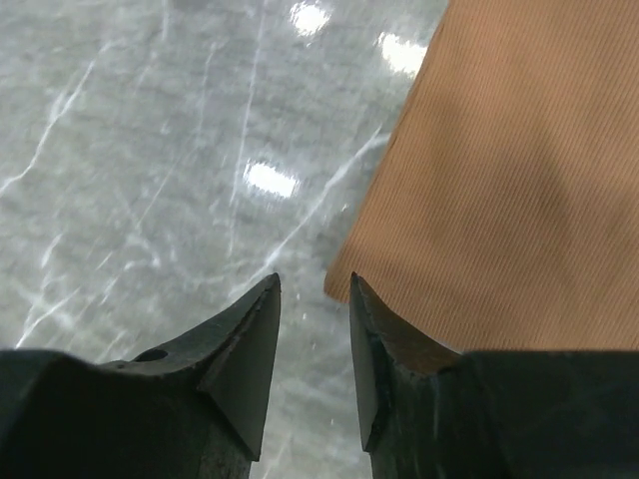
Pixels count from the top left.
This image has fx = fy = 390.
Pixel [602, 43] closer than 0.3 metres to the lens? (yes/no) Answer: yes
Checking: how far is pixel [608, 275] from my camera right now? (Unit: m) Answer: Pixel [608, 275] sits about 0.150 metres away.
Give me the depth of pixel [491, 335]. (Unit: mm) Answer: Roughly 169 millimetres from the viewpoint.
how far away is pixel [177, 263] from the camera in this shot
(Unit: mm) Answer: Estimated at 205 millimetres.
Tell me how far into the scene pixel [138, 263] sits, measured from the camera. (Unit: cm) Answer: Pixel [138, 263] sits about 21.3 centimetres away.
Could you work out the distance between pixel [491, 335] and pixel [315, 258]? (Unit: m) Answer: Close to 0.085 metres.
